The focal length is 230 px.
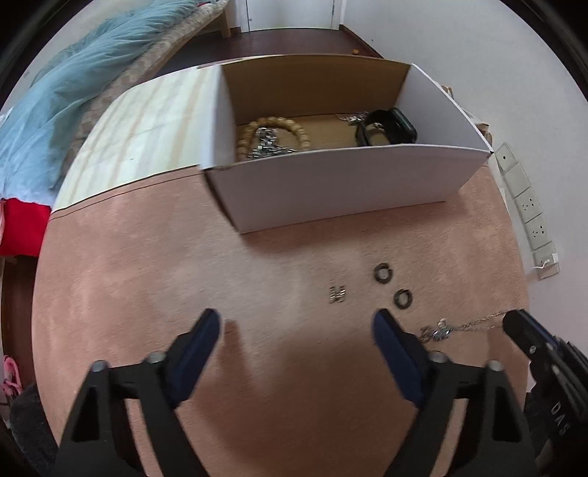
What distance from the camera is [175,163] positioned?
0.176 metres

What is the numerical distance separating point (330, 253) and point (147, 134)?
0.242m

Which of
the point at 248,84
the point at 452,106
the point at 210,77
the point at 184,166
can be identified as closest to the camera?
the point at 452,106

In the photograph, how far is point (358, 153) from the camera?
9.3 centimetres

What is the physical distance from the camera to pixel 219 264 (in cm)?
14.5

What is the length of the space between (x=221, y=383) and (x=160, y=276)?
0.282ft

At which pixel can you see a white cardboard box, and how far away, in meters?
(331,190), 0.122 meters

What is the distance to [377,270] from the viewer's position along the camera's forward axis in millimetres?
144

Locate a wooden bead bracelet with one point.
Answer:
(272,128)

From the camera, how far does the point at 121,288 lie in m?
0.136

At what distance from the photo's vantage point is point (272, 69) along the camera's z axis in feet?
0.456

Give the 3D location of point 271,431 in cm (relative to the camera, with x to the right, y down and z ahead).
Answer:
(-1.6, 11.6, 10.8)

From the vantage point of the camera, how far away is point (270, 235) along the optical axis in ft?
0.502

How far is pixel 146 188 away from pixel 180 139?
2.46 inches

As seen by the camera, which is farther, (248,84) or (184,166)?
(184,166)

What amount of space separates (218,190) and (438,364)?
12.0 cm

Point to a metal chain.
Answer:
(268, 146)

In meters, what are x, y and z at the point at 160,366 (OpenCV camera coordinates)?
(-0.048, 0.042, 0.062)

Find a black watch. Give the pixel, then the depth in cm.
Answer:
[390,124], 17.0 cm

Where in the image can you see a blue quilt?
(55, 110)

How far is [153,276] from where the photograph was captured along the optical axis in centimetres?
14.1

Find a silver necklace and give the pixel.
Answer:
(441,330)
